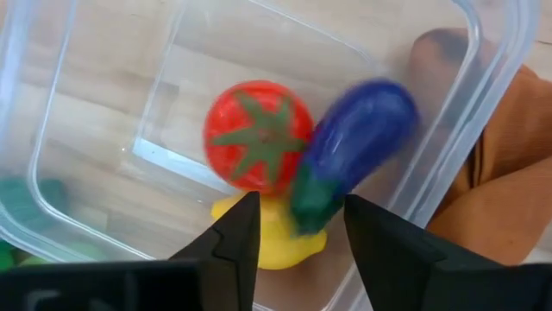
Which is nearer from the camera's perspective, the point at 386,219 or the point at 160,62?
the point at 386,219

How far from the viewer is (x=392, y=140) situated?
11.5 cm

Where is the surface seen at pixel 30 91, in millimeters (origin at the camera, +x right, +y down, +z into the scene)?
(-157, -43, 179)

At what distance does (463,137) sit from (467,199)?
0.109ft

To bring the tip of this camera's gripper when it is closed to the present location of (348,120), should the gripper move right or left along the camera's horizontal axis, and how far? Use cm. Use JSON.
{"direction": "right", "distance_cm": 1.9}

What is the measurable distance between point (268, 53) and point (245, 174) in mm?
75

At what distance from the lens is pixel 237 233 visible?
7.1 centimetres

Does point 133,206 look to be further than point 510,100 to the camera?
Yes

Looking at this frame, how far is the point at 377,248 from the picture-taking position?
0.271 feet

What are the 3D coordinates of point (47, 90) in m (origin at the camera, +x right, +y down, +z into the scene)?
(-0.145, -0.043, 0.178)

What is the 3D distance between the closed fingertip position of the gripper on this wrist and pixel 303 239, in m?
0.034

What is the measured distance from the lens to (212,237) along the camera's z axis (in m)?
0.069

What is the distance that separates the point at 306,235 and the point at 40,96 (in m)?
0.188

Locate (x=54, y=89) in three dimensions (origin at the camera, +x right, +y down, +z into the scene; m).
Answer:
(-0.140, -0.044, 0.177)

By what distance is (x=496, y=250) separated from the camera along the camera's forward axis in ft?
0.374

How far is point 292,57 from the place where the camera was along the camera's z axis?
161mm

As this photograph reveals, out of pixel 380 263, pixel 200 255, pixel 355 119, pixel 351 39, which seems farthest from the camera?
pixel 351 39

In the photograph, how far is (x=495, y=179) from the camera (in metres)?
0.121

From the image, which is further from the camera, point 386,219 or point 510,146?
point 510,146

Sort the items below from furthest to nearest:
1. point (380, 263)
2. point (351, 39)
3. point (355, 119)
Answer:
point (351, 39) → point (355, 119) → point (380, 263)

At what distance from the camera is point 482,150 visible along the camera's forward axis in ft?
0.404

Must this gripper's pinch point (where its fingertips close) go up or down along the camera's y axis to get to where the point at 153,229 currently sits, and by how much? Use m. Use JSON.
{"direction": "down", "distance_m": 0.029}

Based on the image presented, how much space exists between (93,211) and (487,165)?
0.230 m

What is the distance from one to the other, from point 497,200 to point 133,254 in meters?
0.212

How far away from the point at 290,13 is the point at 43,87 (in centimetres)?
16.2

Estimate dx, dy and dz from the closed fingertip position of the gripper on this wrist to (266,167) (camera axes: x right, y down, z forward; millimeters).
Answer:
(-14, -14, 21)

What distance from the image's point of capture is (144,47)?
0.168m
